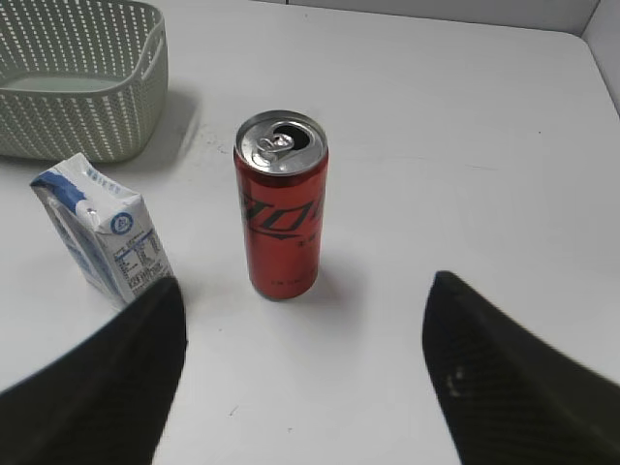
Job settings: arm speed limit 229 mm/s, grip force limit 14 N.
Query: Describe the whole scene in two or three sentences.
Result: A red and black drink can with an open top stands on a white table, with a small white and blue carton to its left. Part of a grey-green basket is visible in the top left corner. Two dark, blurry gripper fingers reach in from the bottom of the view.
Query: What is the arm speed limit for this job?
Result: 229 mm/s
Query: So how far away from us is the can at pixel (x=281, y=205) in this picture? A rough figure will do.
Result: 258 millimeters.
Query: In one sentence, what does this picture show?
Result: It shows a white tabletop with a drink can, a small carton and part of a basket, seen from just behind a gripper's two dark fingers.
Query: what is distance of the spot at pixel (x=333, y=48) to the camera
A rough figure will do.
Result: 582 millimeters.
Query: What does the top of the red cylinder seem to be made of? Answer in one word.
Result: Metal
